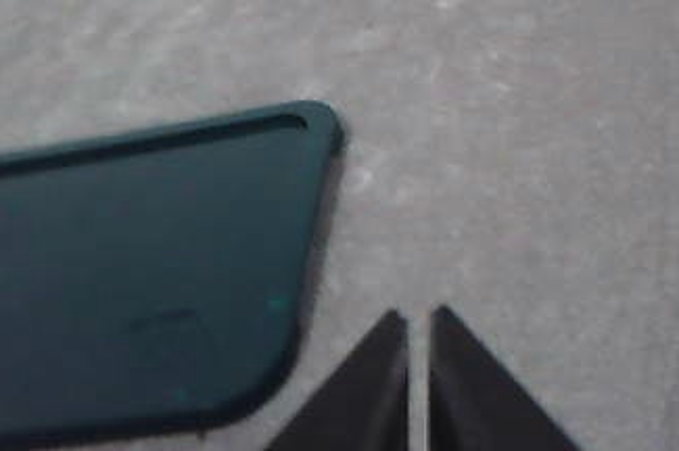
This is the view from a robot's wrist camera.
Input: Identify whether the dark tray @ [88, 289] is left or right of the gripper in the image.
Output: From what I can see, left.
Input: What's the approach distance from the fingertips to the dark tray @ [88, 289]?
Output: Close to 192 millimetres.
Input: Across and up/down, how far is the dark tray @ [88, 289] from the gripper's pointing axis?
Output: The gripper should go 118 millimetres left and 111 millimetres down.
